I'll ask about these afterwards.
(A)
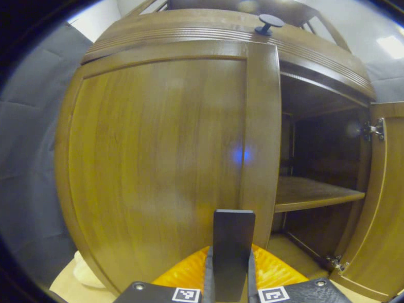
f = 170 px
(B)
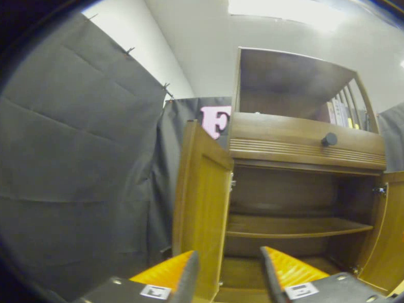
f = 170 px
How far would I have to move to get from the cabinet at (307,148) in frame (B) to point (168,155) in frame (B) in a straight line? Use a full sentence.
Between the cabinet at (307,148) in frame (B) and point (168,155) in frame (B), the distance is 96.9 centimetres.
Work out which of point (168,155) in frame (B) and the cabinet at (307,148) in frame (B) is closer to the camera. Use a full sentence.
Of point (168,155) in frame (B) and the cabinet at (307,148) in frame (B), the shallower in depth is the cabinet at (307,148) in frame (B).
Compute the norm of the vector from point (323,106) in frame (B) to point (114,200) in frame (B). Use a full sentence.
distance from point (323,106) in frame (B) to point (114,200) in frame (B) is roughly 133.7 centimetres
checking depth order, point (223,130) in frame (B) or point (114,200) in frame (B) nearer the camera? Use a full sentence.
Depth-wise, of point (223,130) in frame (B) and point (114,200) in frame (B), the nearer is point (114,200) in frame (B).
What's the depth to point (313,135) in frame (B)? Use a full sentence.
Along the camera's viewing axis, point (313,135) in frame (B) is 32.4 centimetres out.
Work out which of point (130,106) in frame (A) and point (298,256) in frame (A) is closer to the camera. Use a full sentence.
Of point (130,106) in frame (A) and point (298,256) in frame (A), the shallower in depth is point (130,106) in frame (A).
